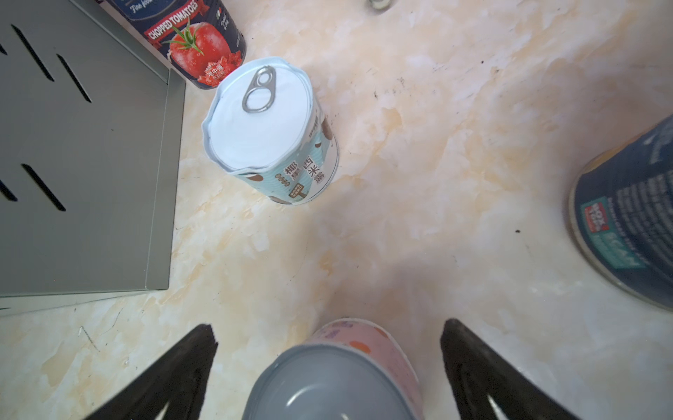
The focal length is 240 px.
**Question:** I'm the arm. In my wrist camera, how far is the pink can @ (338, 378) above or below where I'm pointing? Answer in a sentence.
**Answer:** The gripper's vertical error to the pink can @ (338, 378), expressed in its own frame, is 1.2 cm down.

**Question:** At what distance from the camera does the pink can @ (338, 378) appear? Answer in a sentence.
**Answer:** The depth of the pink can @ (338, 378) is 9.2 cm.

